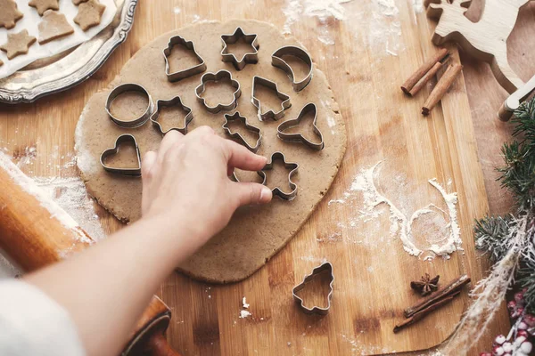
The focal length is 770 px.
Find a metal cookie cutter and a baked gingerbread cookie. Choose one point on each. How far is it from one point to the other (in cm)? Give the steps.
Metal cookie cutter: pixel (308, 279), depth ≈ 80.0 cm
Baked gingerbread cookie: pixel (53, 27), depth ≈ 86.9 cm
Offset across the image ≈ 39.5 cm
Depth offset = 86.9 - 80.0 = 6.9 cm
Total distance = sqrt(offset across the image^2 + depth offset^2) = sqrt(39.5^2 + 6.9^2) = 40.1 cm
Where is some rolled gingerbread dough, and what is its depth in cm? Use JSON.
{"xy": [249, 221], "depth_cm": 80.8}
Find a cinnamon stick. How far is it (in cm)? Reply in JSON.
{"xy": [439, 295], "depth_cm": 79.0}
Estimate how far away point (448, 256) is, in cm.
81.0
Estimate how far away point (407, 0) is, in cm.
89.9
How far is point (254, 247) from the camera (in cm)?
80.2
